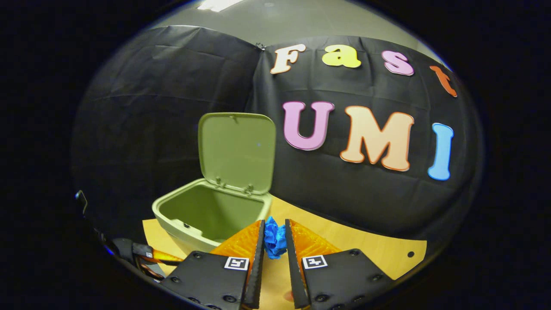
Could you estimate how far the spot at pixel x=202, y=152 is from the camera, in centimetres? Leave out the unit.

29.7

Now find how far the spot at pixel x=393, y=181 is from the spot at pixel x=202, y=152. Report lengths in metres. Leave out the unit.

0.761

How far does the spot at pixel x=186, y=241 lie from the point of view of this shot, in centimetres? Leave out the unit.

14.8

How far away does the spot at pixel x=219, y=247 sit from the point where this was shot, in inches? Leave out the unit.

3.4

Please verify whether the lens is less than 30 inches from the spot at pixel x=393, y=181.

Yes.

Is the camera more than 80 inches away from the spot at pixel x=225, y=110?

No.

